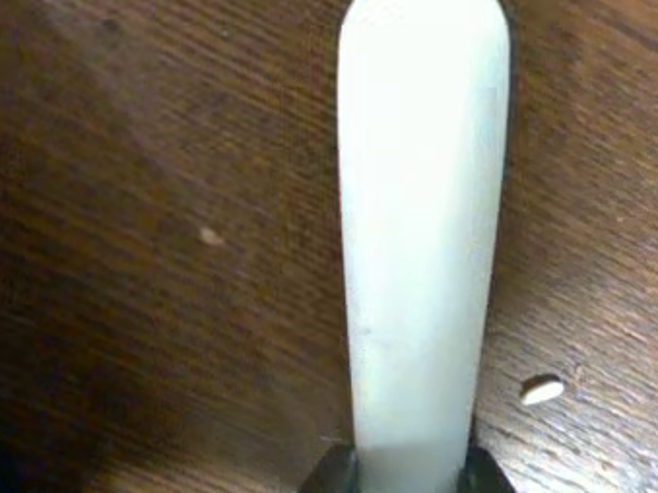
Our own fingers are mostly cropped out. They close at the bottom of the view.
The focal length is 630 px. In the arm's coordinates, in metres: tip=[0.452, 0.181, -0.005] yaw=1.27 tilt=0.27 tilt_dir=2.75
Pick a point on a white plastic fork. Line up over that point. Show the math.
White plastic fork: pixel (424, 193)
Going straight down, the gripper lands at: (396, 479)
Error right in the picture ~ 0.003 m
Error up in the picture ~ 0.043 m
Picture right, in the arm's axes = (cos(yaw), sin(yaw)) = (cos(1.27), sin(1.27)) = (0.296, 0.955)
Picture up, in the arm's axes = (-sin(yaw), cos(yaw)) = (-0.955, 0.296)
Move = error right * picture right + error up * picture up = 0.003 * (0.296, 0.955) + 0.043 * (-0.955, 0.296) = (-0.040, 0.016) m
New position = tip + move = (0.452, 0.181) + (-0.040, 0.016) = (0.412, 0.197) m
Distance to move = sqrt((-0.040)**2 + 0.016**2) = 0.043 m
Already lined up (within 0.02 m)? 0.043 >= 0.02, so no
